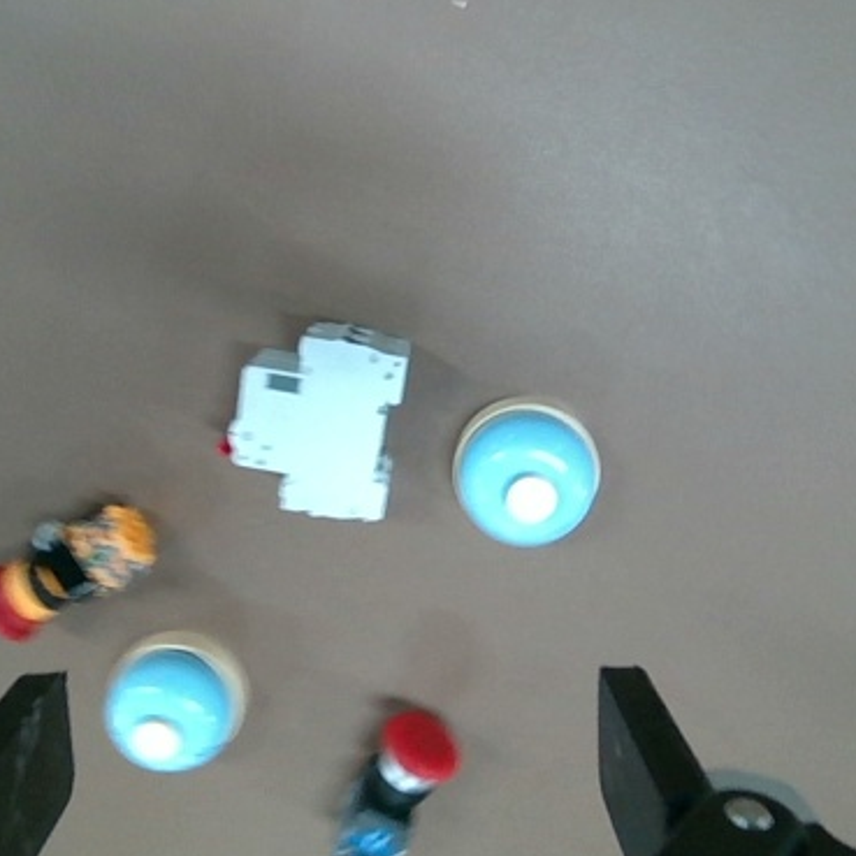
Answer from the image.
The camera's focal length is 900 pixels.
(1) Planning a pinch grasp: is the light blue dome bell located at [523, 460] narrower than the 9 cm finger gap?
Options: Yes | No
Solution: Yes
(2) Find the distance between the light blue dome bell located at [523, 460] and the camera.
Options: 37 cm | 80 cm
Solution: 37 cm
